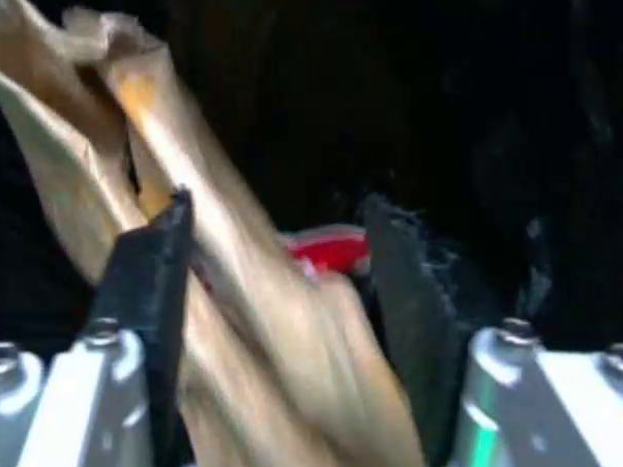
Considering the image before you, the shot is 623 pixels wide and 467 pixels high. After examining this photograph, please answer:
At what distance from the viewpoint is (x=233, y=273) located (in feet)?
0.528

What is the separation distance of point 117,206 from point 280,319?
0.193 ft

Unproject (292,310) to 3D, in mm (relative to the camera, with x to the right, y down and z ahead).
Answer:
(-7, 19, 168)

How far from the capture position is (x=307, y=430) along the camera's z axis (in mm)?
173

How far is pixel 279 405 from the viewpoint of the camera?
0.169 metres

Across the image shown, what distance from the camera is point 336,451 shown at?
6.90 inches

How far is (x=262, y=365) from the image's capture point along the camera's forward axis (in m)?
0.170

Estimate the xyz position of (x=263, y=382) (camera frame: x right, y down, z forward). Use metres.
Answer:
(-0.016, 0.037, 0.168)

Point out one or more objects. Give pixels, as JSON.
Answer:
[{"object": "red-white packet", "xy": [327, 252]}, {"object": "tan crumpled paper bag", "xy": [228, 317]}]

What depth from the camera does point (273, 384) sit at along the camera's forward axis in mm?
170

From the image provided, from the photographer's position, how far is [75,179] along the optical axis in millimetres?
142

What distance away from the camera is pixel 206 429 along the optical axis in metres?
0.172
